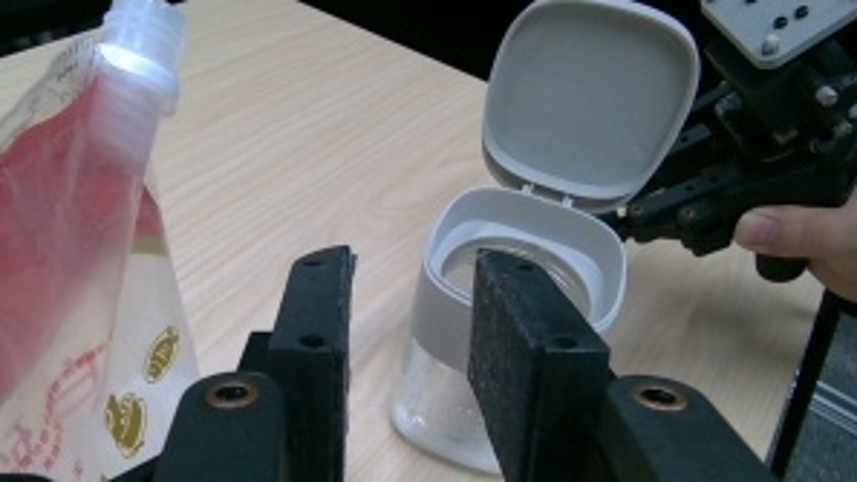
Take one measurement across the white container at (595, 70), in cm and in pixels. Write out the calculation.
True size ~ 7.3 cm
Edges: (455, 201), (624, 260)
Size in the image = sqrt((624 - 455)**2 + (260 - 201)**2) = 179 px
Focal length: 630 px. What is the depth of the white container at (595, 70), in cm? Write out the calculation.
Distance from the camera = focal length * true size / size in the image = 630 * 7.3 / 179 = 25.7 cm
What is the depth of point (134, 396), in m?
0.16
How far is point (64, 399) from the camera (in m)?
0.13
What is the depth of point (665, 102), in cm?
25.1
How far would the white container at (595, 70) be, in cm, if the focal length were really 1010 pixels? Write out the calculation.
Distance from the camera = focal length * true size / size in the image = 1010 * 7.3 / 179 = 41.2 cm
